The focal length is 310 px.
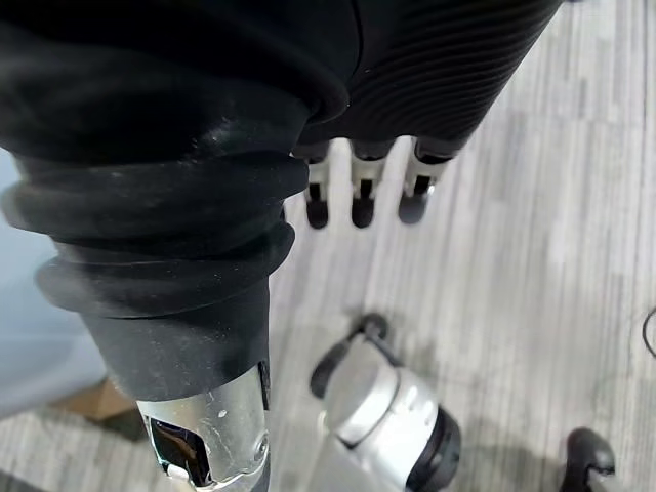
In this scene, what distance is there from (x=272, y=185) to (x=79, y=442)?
821mm

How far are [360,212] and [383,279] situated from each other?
0.430m

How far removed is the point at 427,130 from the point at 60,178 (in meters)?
0.094

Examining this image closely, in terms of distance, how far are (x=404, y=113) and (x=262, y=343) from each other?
0.077m

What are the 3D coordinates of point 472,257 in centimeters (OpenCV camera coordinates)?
(29.1, 0.0, 59.3)

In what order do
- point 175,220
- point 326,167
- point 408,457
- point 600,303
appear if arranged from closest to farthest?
point 175,220
point 326,167
point 408,457
point 600,303

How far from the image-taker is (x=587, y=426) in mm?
551

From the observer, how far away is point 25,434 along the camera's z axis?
2.060ft

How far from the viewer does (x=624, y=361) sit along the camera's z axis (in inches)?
21.89

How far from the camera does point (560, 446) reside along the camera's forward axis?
54.9 cm

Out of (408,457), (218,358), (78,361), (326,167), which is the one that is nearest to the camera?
(218,358)

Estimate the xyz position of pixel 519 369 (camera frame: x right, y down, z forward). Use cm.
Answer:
(36.5, 20.5, 56.8)

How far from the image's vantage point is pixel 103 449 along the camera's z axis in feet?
1.995

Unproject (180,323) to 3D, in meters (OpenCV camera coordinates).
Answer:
(-0.030, 0.014, 0.068)

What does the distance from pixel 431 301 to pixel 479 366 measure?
14.4cm

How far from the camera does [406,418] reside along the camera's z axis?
229 mm

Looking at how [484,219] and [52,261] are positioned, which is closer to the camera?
[52,261]

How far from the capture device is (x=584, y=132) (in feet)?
1.997

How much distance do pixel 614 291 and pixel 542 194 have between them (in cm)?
22.1

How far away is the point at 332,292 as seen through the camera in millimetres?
601

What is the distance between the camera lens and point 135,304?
60mm

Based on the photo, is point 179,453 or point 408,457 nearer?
point 179,453

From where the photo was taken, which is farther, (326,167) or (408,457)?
(408,457)
